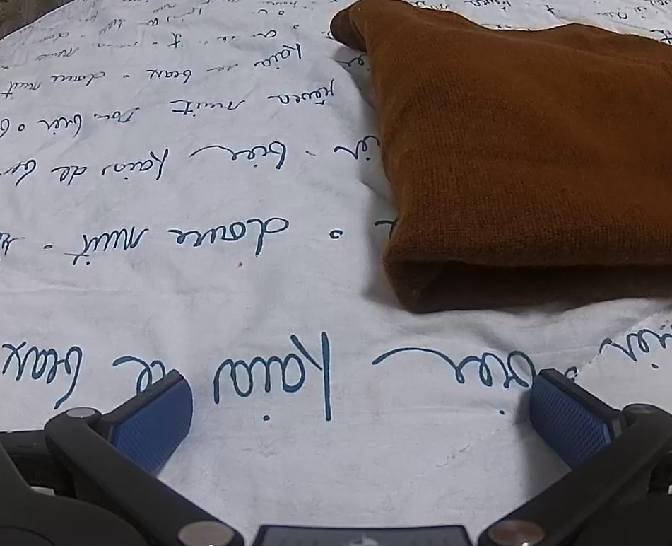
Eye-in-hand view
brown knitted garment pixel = (581, 155)
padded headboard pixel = No padded headboard visible
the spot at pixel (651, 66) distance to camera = 22.4cm
